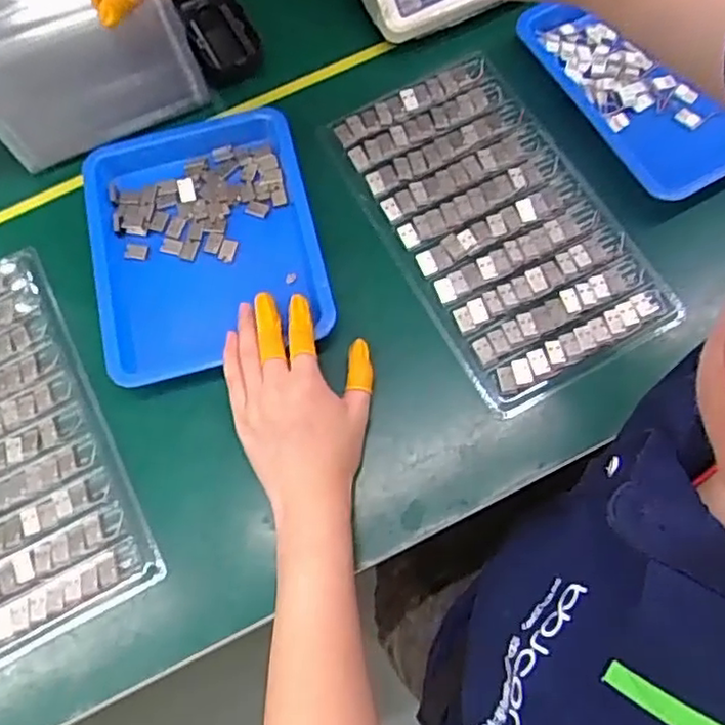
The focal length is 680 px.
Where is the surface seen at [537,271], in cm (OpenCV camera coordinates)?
(13.3, -6.9, 52.0)

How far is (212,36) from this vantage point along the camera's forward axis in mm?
645

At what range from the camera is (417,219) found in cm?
54.8

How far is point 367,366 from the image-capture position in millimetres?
492

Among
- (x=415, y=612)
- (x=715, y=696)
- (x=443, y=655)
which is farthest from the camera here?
(x=415, y=612)

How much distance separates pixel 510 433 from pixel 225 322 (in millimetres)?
231

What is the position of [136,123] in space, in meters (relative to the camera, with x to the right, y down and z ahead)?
(-0.194, -0.206, 0.586)

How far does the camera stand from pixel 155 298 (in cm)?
53.7

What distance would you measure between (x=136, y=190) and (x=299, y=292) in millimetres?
178

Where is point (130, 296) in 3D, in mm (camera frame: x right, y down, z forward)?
(-182, -52, 535)

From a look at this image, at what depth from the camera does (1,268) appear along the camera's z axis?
556 millimetres

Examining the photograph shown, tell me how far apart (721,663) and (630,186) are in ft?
1.45

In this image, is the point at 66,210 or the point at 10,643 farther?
the point at 66,210

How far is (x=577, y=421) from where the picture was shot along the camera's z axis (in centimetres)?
48.4

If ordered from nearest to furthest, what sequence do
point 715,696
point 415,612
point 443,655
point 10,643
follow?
point 715,696
point 10,643
point 443,655
point 415,612

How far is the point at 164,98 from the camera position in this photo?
576 millimetres

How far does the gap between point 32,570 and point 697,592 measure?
17.12 inches

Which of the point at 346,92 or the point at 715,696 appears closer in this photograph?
the point at 715,696

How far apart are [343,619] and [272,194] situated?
335 millimetres

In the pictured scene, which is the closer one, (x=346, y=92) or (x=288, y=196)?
(x=288, y=196)

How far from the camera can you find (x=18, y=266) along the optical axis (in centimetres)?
55.6

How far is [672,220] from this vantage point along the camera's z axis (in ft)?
1.75

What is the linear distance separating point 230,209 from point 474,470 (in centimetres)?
28.7
